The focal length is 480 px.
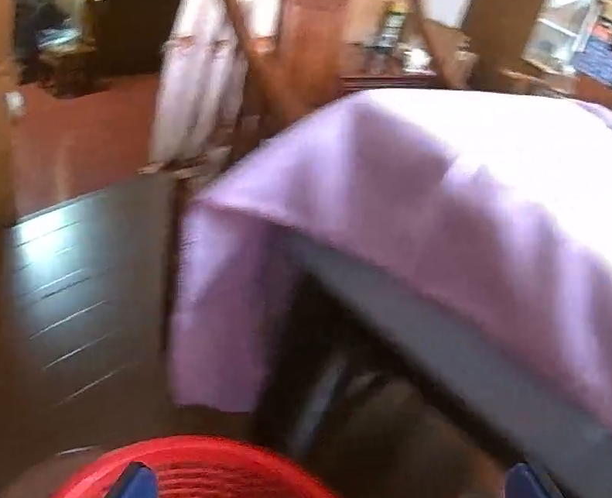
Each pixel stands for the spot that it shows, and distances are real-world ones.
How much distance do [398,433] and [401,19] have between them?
2.168 m

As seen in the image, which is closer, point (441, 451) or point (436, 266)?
point (436, 266)

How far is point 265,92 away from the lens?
0.575 meters

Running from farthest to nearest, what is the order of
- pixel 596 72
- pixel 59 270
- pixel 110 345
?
pixel 596 72, pixel 59 270, pixel 110 345

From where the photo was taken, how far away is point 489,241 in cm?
22.0

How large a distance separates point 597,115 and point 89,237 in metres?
1.350

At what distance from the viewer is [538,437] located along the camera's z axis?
0.749 ft

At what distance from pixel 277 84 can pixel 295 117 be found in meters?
0.057

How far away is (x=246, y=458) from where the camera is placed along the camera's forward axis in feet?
0.939

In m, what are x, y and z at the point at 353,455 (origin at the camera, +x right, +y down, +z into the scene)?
(0.100, 0.432, 0.934)

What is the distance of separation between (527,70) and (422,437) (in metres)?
2.130

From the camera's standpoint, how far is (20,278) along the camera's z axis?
1154mm

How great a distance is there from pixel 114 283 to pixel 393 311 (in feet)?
3.634

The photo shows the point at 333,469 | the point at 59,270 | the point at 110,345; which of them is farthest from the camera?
the point at 59,270

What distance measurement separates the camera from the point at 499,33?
231.2 centimetres

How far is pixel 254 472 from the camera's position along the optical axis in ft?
0.946

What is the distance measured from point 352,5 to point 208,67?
1.088 m

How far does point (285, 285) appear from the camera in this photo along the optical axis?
368 mm

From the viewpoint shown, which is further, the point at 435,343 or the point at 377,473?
the point at 377,473

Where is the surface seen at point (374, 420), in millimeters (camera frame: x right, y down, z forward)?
(156, 387, 1026)

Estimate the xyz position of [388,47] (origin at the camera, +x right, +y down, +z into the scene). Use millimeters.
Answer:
(425, -1107, 2408)

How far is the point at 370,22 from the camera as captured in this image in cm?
237.7

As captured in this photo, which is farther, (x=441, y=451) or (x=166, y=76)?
(x=166, y=76)
